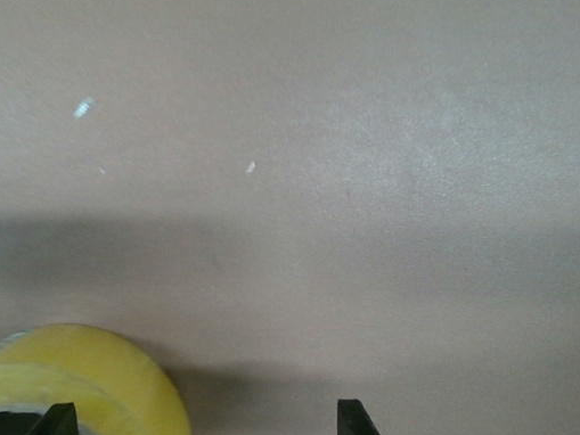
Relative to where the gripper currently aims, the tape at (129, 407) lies 27 millimetres left and 5 millimetres up.
